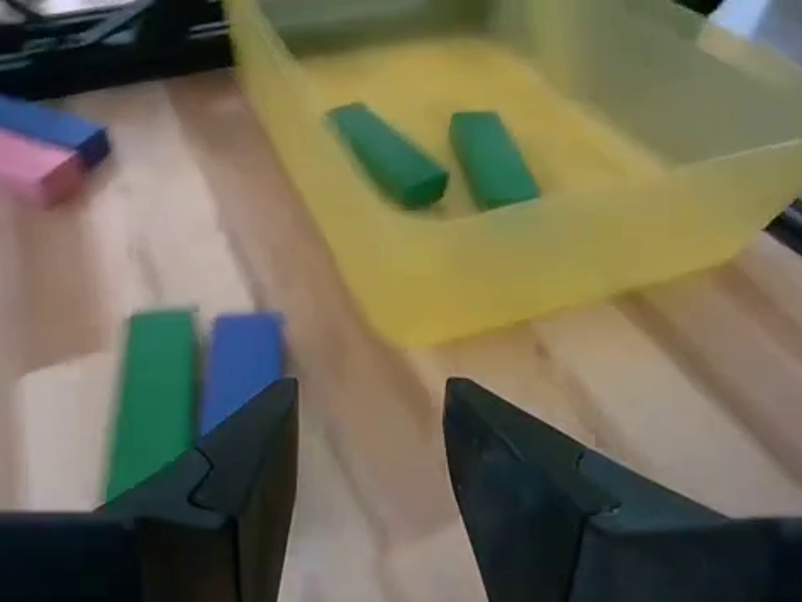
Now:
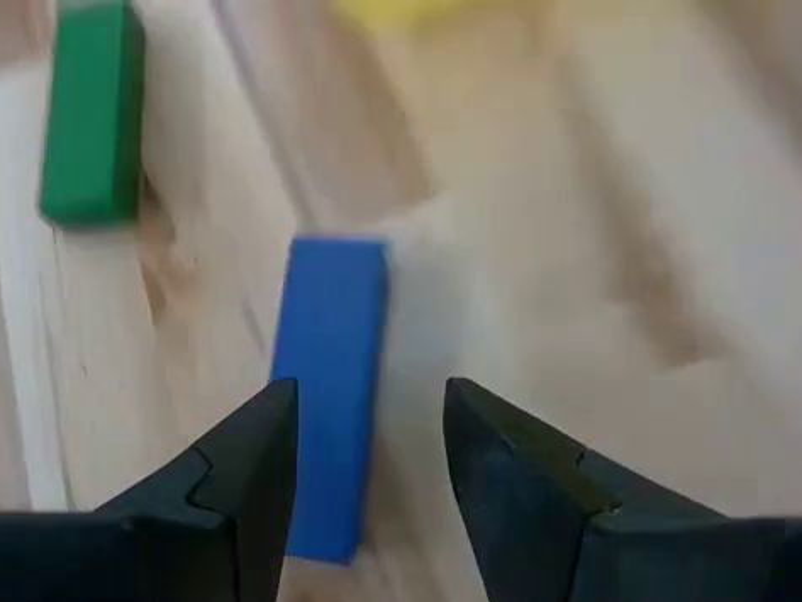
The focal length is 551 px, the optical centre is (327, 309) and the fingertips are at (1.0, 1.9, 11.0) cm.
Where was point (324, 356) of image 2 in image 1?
out of view
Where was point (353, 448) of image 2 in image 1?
out of view
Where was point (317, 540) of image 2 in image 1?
out of view
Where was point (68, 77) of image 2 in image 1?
[139, 382]
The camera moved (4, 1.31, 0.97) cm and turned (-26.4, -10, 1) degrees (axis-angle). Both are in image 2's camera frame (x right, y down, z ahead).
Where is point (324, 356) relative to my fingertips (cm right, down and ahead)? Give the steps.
Match in image 1: out of view, so can't triangulate
Depth by eye: about 12.8 cm
Right of the camera = (x - centre x) * depth / focal length = (324 - 327) * 12.8 / 551 = -0.1 cm
Down from the camera = (y - centre y) * depth / focal length = (356 - 309) * 12.8 / 551 = 1.1 cm
Offset = (right, down, depth) - fingertips = (-0.1, 1.1, 12.8) - (1.0, 1.9, 11.0) = (-1.1, -0.8, 1.8) cm
Is that point where the fingertips would close? no
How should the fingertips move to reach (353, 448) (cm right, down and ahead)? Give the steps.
Match in image 1: out of view, so can't triangulate
Depth by eye: about 12.2 cm
Right of the camera = (x - centre x) * depth / focal length = (353 - 327) * 12.2 / 551 = 0.6 cm
Down from the camera = (y - centre y) * depth / focal length = (448 - 309) * 12.2 / 551 = 3.1 cm
Offset = (right, down, depth) - fingertips = (0.6, 3.1, 12.2) - (1.0, 1.9, 11.0) = (-0.4, 1.2, 1.2) cm
Is that point where the fingertips would close? maybe
